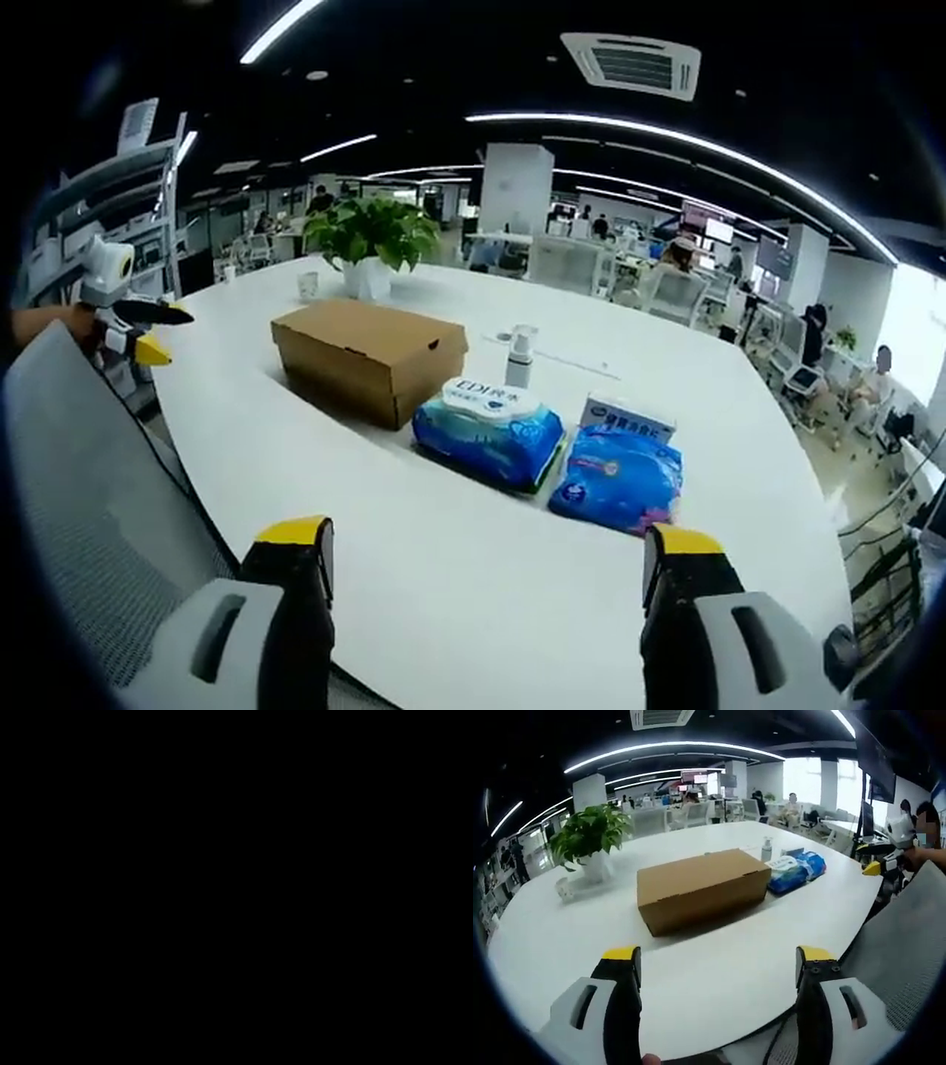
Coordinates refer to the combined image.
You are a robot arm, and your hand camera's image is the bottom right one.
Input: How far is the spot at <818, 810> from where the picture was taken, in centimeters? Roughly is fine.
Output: The spot at <818, 810> sits about 376 cm away.
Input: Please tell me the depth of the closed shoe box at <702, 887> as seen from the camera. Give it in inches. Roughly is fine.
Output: 11 in, roughly.
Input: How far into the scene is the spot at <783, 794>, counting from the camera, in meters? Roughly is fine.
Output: The depth is 4.80 m.
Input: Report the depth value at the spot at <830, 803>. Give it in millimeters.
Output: I'd say 3455 mm.
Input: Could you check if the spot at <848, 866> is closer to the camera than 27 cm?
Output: no
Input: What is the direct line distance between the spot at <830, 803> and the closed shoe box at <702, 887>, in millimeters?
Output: About 5358 mm.
